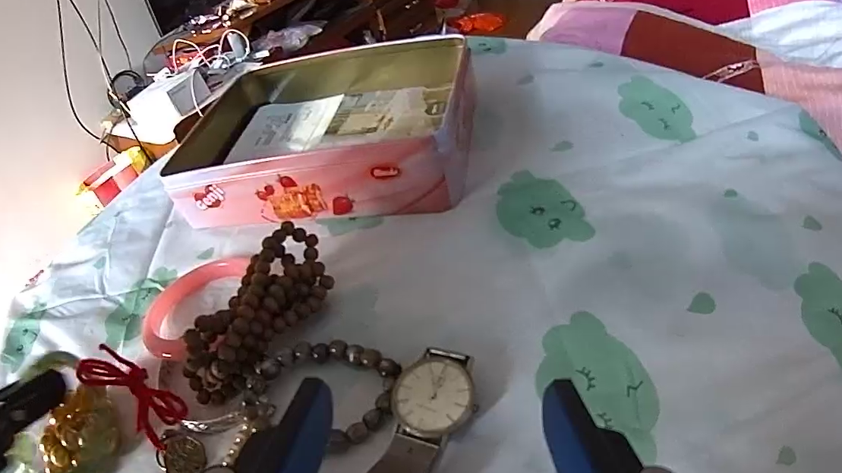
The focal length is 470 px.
Q1. Imagine arms parked at each side of the frame. Which arm, right or left, would need to stretch less to reach the bronze coin charm?
A1. Left.

Q2. Reading across the image the way English is read, which one comes earlier, the bronze coin charm or the round cream dial?
A2. The bronze coin charm.

